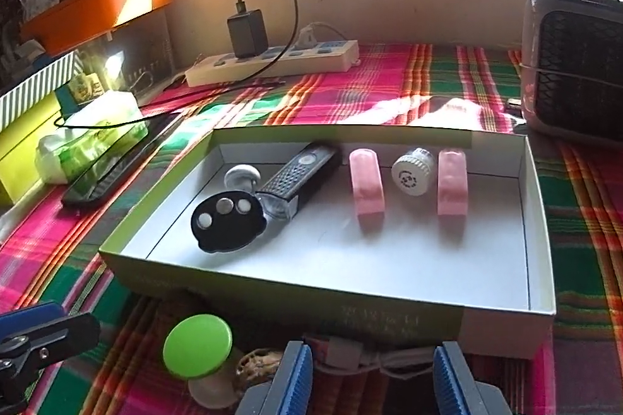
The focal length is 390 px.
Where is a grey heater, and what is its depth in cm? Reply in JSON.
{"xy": [590, 75], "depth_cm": 23.9}
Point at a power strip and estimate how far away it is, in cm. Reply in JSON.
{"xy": [283, 67], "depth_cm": 45.7}
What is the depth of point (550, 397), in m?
0.149
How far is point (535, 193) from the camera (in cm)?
19.7
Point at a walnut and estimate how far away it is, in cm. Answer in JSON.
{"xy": [255, 366], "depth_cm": 14.4}
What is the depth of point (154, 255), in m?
0.231
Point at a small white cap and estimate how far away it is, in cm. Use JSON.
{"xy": [413, 176], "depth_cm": 23.7}
